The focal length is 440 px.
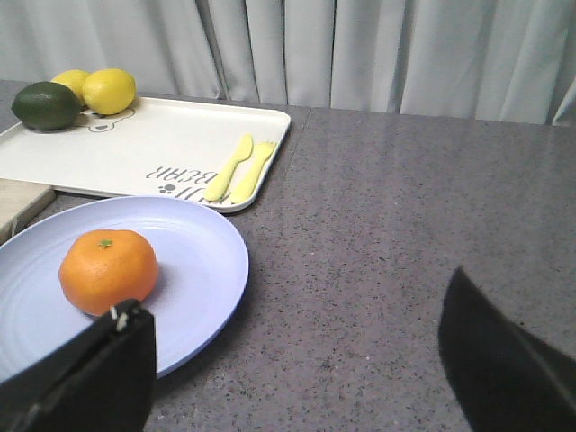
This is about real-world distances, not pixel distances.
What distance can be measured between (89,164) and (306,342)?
0.376 metres

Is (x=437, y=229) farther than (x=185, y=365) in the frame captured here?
Yes

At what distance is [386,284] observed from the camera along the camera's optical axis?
15.82 inches

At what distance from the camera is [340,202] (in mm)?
506

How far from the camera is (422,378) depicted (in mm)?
325

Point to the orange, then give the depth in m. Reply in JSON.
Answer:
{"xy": [109, 269], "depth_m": 0.337}

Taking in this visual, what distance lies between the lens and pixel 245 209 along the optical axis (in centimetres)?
49.5

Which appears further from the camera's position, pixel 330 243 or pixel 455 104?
pixel 455 104

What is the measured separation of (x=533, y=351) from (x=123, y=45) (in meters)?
0.794

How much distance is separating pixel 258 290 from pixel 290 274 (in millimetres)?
35

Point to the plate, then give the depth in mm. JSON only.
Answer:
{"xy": [202, 262], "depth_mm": 415}

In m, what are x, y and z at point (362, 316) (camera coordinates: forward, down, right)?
(0.371, 0.093, 0.064)

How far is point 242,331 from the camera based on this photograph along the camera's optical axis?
358 mm

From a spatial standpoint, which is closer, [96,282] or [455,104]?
[96,282]

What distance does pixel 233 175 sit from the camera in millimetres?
540

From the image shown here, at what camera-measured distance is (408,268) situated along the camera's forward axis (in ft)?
1.373

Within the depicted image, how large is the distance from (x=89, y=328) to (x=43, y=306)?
1.069ft

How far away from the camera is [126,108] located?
2.305 ft

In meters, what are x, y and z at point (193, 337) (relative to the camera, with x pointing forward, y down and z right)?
(0.343, 0.101, -0.070)
